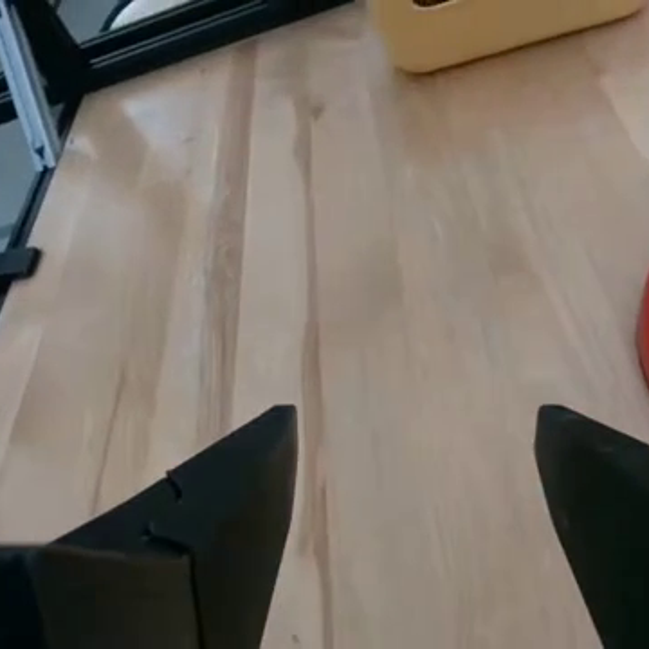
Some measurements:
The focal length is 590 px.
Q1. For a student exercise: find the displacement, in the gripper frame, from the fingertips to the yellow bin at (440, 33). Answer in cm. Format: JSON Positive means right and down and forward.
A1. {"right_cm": 4.3, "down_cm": -10.2, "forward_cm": 32.8}

